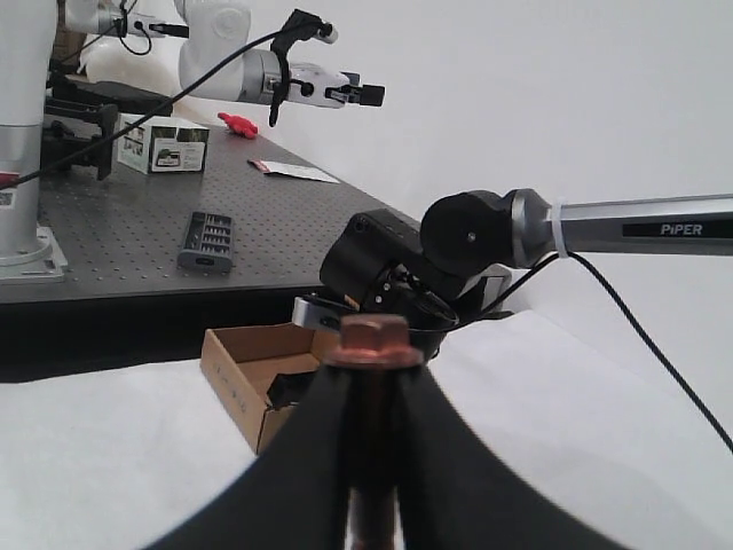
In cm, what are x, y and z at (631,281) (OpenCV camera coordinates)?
(39.5, 4.5, 85.2)

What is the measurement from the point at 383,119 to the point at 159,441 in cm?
95.4

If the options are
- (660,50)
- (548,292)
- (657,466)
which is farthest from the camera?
(548,292)

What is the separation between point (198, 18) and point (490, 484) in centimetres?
74.2

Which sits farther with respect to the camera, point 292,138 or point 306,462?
point 292,138

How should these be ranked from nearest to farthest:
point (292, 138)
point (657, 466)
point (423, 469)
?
point (423, 469), point (657, 466), point (292, 138)

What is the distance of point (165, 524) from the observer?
1.383 ft

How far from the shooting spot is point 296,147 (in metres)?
1.629

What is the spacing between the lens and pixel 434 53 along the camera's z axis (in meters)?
1.159

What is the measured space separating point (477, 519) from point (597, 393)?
78.5cm

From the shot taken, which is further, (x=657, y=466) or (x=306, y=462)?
(x=657, y=466)

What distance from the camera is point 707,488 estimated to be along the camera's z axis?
0.622 metres

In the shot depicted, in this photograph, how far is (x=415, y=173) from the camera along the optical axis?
1230 millimetres

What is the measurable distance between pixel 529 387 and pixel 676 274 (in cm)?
27.0

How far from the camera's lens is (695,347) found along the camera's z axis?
0.784m

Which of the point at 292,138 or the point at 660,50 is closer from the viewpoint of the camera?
the point at 660,50

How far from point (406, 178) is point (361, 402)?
1170 millimetres

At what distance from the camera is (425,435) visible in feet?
0.283

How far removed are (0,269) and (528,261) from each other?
52.0cm

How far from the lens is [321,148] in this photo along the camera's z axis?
59.75 inches

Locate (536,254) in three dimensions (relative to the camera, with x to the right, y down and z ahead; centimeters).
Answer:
(11.9, 0.3, 39.8)

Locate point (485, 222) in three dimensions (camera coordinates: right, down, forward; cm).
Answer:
(8.3, -2.0, 39.6)

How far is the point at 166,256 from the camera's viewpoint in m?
0.735
